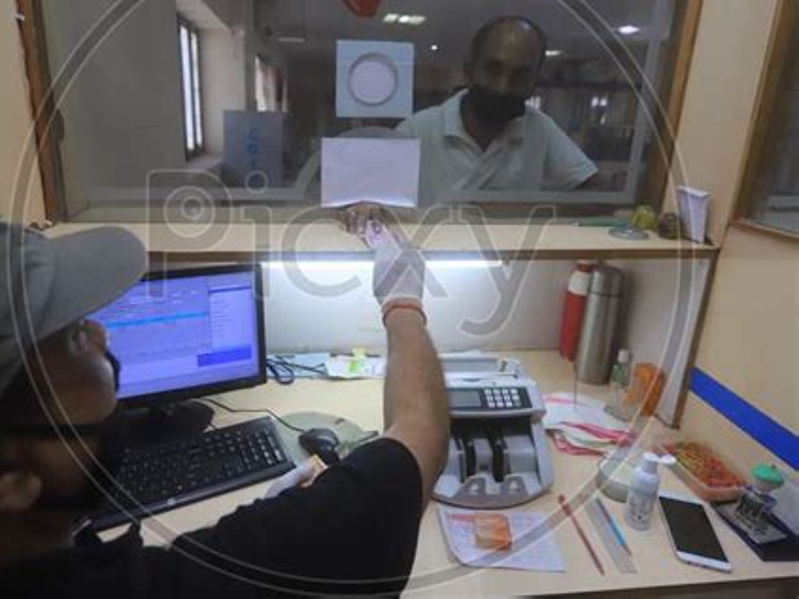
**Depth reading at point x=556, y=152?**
About 121.6 centimetres.

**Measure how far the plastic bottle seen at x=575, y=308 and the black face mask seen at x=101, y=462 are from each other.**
Best guess: 99.2 centimetres.

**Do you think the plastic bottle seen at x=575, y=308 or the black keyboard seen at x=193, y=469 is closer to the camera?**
The black keyboard is nearer the lens.

